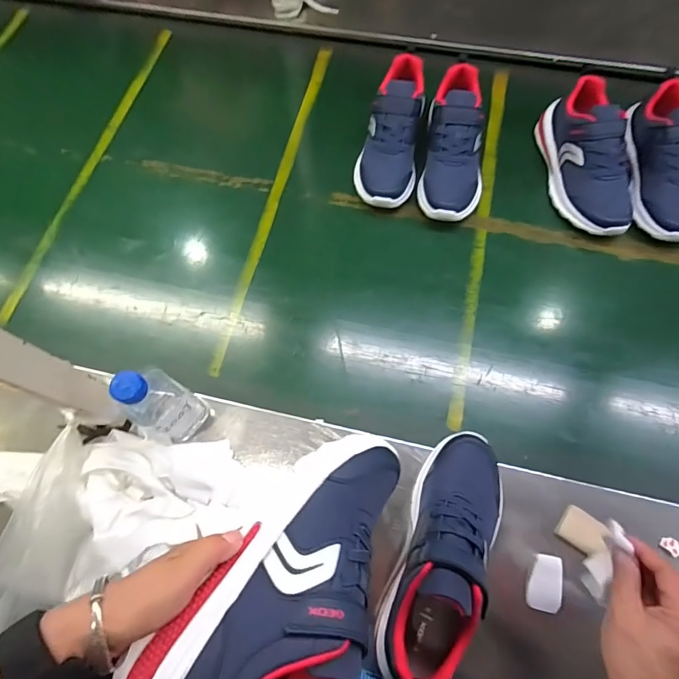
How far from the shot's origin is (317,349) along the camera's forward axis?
0.623 m

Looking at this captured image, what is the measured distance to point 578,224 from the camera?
2.175ft

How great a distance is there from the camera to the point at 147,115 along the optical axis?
3.716ft

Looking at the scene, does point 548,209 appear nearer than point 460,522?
No

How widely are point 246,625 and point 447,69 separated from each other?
2.541 feet

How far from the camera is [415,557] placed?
0.415 m

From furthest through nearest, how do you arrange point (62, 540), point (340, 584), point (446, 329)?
point (446, 329), point (62, 540), point (340, 584)

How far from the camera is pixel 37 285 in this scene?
67.7cm

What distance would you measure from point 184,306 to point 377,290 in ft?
0.990

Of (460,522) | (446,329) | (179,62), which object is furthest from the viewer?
(179,62)

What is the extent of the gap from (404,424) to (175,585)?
370 mm

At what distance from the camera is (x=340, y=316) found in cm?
64.6

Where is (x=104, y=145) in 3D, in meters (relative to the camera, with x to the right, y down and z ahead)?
(-0.429, -0.353, 0.777)

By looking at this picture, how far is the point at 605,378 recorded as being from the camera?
59.3 cm

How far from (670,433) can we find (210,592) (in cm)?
60.5

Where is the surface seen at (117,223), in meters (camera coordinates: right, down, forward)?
(-0.376, -0.196, 0.725)

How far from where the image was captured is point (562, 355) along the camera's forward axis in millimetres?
609

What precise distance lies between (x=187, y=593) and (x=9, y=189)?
871 millimetres

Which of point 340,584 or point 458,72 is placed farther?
point 458,72

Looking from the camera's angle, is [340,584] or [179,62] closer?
[340,584]

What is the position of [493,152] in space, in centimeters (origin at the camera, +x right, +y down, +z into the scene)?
(27.4, -33.3, 75.8)

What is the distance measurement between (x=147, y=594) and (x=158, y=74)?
122.7 cm

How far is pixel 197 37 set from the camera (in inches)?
42.23
